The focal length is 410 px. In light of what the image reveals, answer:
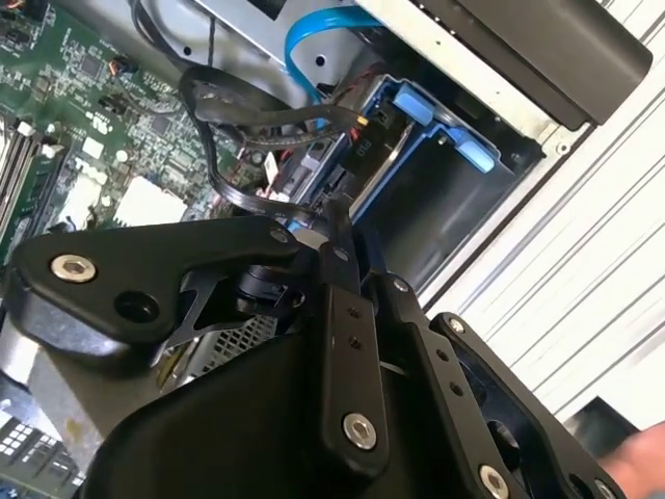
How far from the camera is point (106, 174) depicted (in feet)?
1.043

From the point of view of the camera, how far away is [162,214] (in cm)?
32.4

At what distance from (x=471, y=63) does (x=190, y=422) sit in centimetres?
14.2

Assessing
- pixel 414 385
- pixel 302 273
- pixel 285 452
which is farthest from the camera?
pixel 302 273

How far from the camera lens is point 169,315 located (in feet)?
0.241

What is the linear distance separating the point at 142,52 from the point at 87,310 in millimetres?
289

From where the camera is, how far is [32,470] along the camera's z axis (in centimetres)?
31.4

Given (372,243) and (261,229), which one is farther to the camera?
(372,243)

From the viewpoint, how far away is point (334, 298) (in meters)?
0.096

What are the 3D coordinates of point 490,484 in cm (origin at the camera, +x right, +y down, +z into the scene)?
(2.6, 3.8, 6.5)

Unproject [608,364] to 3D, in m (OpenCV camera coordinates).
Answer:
(0.267, 0.112, 0.392)

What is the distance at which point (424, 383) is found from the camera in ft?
0.280

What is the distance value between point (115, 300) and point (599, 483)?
0.098 meters

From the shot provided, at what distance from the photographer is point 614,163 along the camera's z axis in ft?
1.047

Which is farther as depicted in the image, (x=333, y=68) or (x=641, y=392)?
(x=641, y=392)

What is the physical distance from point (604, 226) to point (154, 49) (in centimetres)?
37.7

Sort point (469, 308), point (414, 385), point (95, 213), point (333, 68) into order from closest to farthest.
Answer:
1. point (414, 385)
2. point (333, 68)
3. point (95, 213)
4. point (469, 308)

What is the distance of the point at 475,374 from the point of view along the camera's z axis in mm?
108

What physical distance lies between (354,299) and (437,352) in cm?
2.3

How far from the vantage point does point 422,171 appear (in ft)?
0.948

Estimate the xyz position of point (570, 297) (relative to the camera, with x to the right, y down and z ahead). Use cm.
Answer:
(21.5, 4.5, 36.5)

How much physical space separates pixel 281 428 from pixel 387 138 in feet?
0.440

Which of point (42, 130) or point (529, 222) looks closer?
point (42, 130)
